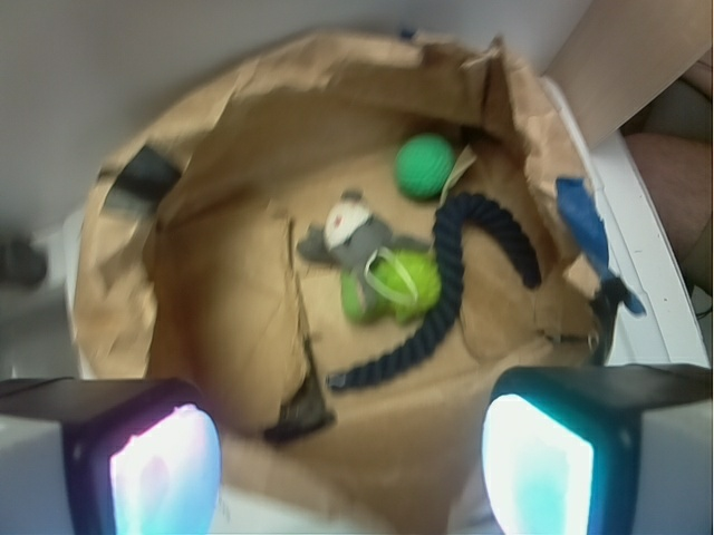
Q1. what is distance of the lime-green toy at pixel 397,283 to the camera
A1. roughly 0.219 m

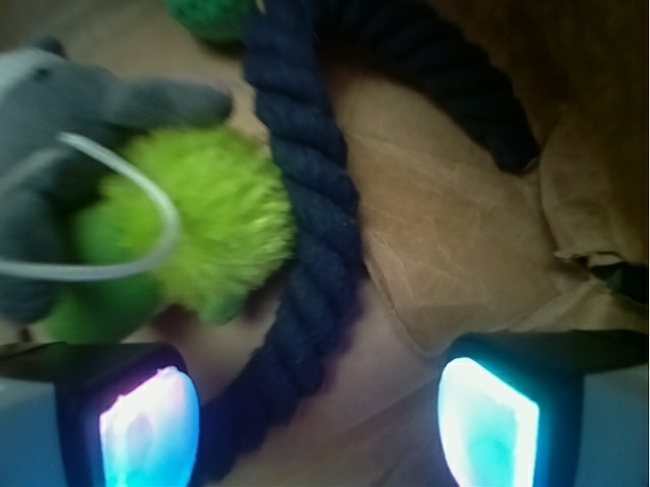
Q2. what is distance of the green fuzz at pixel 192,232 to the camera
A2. roughly 0.065 m

